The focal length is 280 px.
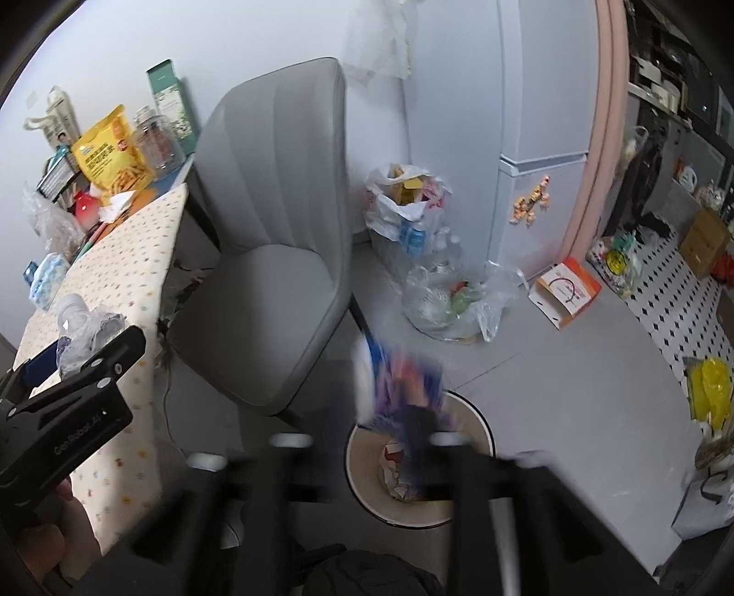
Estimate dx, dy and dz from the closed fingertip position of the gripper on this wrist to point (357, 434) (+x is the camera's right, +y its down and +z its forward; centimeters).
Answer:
(-1.6, 16.7, 31.9)

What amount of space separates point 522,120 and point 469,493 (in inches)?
29.01

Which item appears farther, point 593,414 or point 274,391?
point 593,414

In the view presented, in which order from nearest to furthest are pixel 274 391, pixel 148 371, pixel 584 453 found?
pixel 148 371
pixel 274 391
pixel 584 453

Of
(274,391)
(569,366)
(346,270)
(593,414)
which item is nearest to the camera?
(274,391)

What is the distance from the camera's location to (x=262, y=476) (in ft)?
0.210

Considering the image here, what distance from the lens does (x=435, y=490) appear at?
0.217ft

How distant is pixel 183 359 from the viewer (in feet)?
1.871

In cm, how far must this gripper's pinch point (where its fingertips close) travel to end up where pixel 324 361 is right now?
89.8

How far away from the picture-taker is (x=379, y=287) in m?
1.177

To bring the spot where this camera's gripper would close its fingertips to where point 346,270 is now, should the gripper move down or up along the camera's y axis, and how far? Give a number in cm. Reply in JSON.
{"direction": "up", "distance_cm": 12.9}

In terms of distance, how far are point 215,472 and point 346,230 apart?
501 mm

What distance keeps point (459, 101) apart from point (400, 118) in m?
0.359

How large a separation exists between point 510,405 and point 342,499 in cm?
61.2

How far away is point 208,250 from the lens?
100.2cm

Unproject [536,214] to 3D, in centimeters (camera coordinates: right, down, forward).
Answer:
(54.3, -32.0, 74.3)

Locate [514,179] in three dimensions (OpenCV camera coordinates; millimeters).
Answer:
(389, -355, 608)

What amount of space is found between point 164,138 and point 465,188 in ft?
3.047

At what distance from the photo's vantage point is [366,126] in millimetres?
890

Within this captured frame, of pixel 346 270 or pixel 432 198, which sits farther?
pixel 432 198

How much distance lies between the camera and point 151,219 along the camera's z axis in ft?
1.228

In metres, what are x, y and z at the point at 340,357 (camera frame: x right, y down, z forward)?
(-0.093, 0.154, 1.005)

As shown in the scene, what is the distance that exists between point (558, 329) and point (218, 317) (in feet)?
3.783

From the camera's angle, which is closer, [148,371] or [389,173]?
[148,371]

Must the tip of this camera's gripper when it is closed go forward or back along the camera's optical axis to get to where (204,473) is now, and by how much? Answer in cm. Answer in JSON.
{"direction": "back", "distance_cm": 6.6}

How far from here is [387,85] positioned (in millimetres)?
777

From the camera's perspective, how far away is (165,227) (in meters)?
0.339
